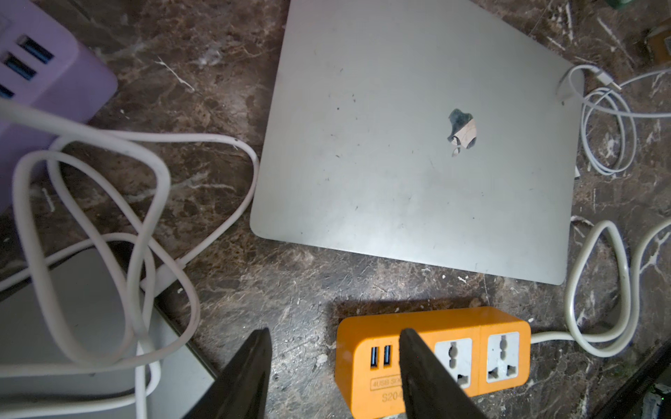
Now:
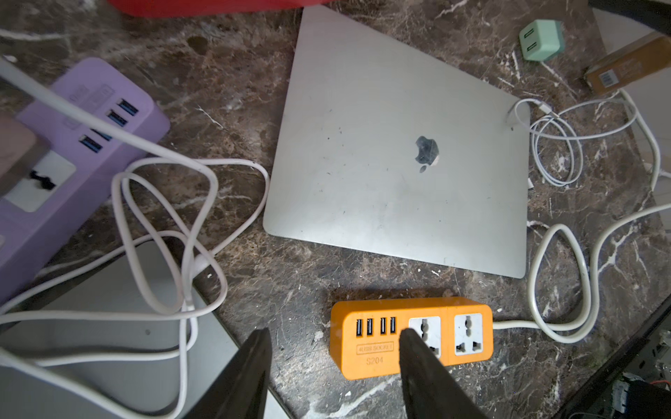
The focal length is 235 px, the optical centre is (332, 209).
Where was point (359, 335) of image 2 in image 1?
[373, 367]
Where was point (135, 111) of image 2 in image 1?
[49, 57]
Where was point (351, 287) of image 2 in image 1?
[363, 299]
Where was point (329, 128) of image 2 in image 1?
[339, 95]
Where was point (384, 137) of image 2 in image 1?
[410, 109]
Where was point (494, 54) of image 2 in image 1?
[545, 6]
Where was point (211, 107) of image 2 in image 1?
[178, 60]
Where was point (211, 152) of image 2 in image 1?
[178, 125]
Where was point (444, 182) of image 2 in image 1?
[480, 169]
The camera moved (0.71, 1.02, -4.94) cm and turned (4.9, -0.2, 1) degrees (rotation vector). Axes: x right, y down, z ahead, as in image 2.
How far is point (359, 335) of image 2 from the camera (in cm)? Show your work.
In image 1: (373, 367)
Lens distortion: small, but non-square pixels can throw off triangulation
Depth by eye ≈ 19.0 cm
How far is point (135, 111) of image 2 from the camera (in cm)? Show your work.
In image 1: (49, 57)
Lens distortion: small, but non-square pixels can throw off triangulation
Depth by eye ≈ 15.8 cm
